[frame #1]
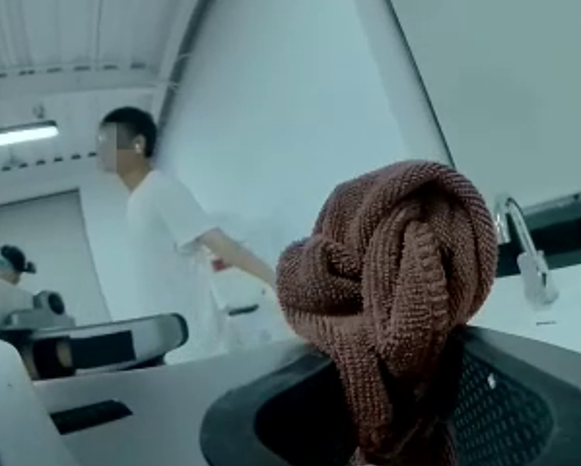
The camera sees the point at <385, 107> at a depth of 0.740 m.
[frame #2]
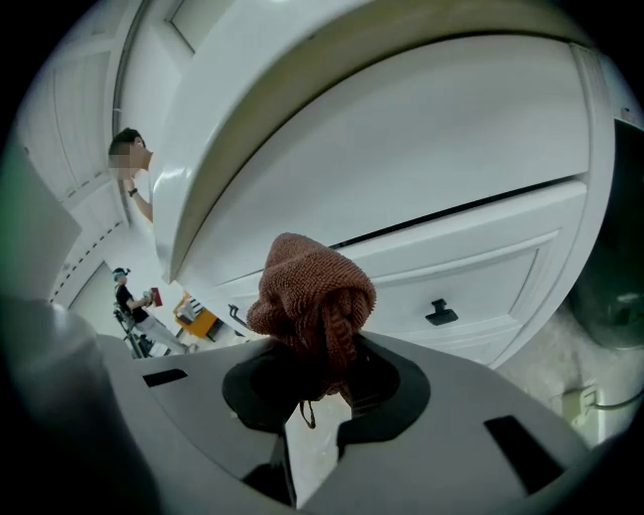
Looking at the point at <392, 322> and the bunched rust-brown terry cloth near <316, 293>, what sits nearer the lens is the bunched rust-brown terry cloth near <316, 293>.
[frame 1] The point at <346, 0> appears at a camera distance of 0.757 m.
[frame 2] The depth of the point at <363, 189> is 0.086 m.
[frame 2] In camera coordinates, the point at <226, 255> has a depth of 0.185 m.
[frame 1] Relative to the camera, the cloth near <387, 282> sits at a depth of 0.084 m.
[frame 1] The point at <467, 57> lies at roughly 0.636 m from the camera.
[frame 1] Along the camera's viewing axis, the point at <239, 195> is 1.719 m out.
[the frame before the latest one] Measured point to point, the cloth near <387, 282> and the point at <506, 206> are 0.470 m apart.
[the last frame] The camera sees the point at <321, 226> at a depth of 0.113 m.
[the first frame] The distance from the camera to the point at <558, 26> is 0.395 m.
